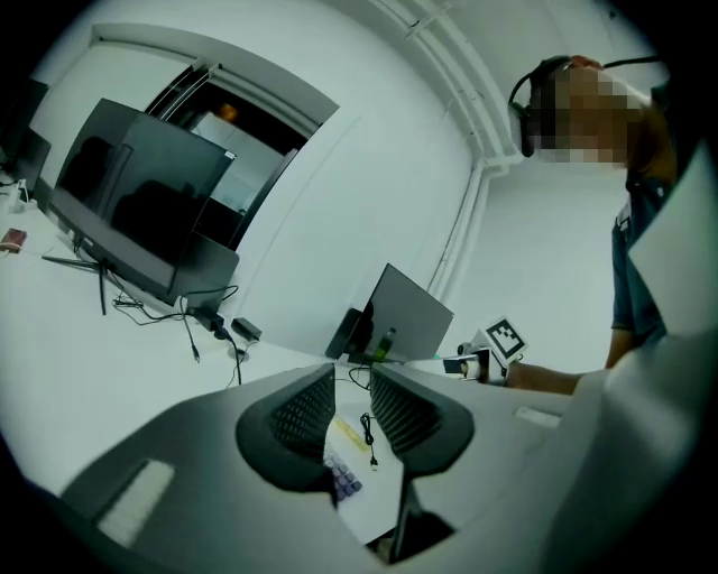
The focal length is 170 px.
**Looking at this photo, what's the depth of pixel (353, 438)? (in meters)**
Around 0.319 meters.

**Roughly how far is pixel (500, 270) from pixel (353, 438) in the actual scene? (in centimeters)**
About 137.8 centimeters.

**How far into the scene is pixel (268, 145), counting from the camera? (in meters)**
Approximately 0.656 meters.

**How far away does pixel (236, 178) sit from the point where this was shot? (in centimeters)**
About 62.6 centimeters from the camera.

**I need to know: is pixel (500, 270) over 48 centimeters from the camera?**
Yes

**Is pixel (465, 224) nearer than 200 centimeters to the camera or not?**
Yes

